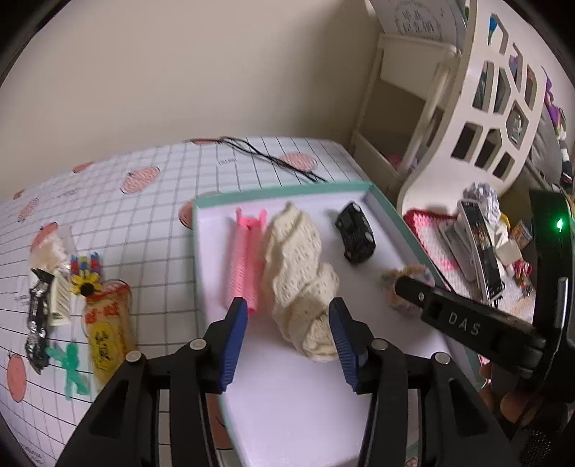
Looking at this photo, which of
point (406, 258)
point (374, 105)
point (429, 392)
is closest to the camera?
point (429, 392)

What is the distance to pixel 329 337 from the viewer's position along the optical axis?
0.439ft

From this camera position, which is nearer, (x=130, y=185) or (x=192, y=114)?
(x=130, y=185)

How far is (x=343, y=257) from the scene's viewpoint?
23.0 centimetres

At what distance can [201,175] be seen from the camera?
297 mm

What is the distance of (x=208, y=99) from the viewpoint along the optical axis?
0.362 meters

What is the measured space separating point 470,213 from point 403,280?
0.223m

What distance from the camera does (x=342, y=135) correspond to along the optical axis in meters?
0.499

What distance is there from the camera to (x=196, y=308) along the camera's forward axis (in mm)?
178

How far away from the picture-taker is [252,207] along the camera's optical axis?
0.814 feet

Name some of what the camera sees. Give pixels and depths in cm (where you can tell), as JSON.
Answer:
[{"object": "sunflower clip", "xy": [85, 286]}, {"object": "cream lace cloth", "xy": [302, 284]}, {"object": "pink hair roller", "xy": [244, 262], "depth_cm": 18.5}, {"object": "yellow packet", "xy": [106, 338], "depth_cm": 12.0}, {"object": "black toy car", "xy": [355, 232], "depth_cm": 22.3}]

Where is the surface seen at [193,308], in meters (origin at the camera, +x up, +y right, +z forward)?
(-0.054, -0.082, 0.178)

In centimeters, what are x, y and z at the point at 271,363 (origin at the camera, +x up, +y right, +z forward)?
(-9.2, -1.1, 15.7)

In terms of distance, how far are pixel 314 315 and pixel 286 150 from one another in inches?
12.78

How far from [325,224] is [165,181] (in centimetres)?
23.4

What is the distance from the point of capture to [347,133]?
49.5cm

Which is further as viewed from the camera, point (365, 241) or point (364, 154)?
point (364, 154)

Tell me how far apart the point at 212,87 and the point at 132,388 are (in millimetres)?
485
